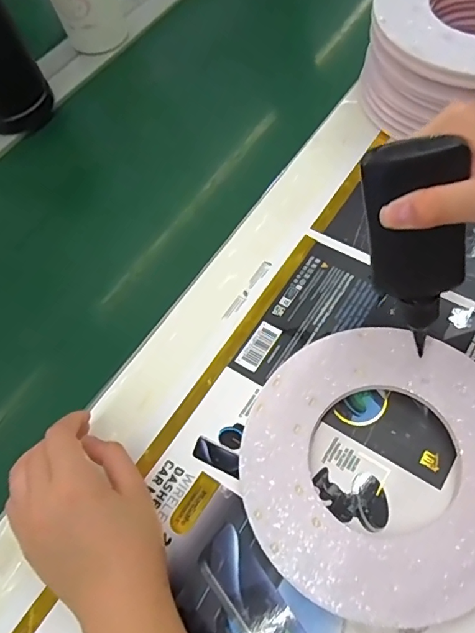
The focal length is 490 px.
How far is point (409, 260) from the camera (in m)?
0.272
